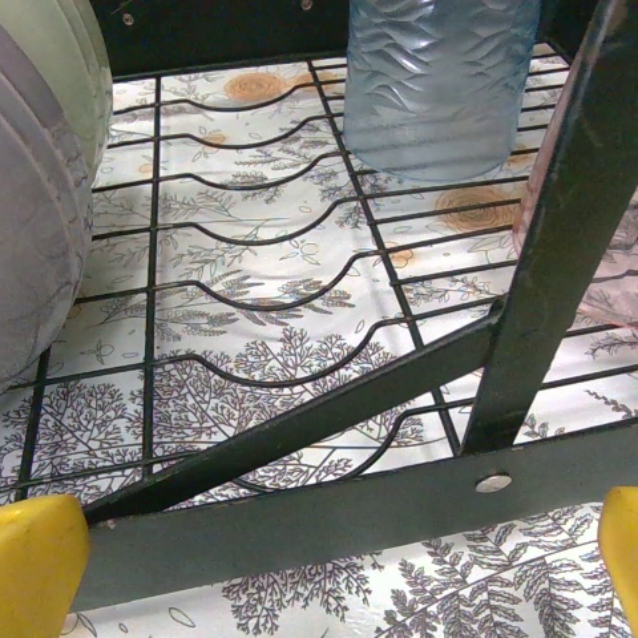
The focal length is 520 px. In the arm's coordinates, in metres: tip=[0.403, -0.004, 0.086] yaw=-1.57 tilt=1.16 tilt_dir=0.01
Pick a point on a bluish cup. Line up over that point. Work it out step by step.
Bluish cup: pixel (439, 80)
Spot straight below the gripper: (349, 611)
Offset right in the picture ≈ 0.042 m
Offset up in the picture ≈ 0.174 m
Picture right, in the arm's axes = (cos(yaw), sin(yaw)) = (cos(-1.57), sin(-1.57)) = (0.001, -1.000)
Picture up, in the arm's axes = (-sin(yaw), cos(yaw)) = (1.000, 0.001)
Move = offset right × picture right + offset up × picture up = 0.042 × (0.001, -1.000) + 0.174 × (1.000, 0.001) = (0.174, -0.042) m
Target = tip + move = (0.403, -0.004) + (0.174, -0.042) = (0.577, -0.046) m
Length of the move = √(0.174² + (-0.042)²) = 0.179 m
Lined up before moving (within 0.02 m)? 0.179 ≥ 0.02, so no
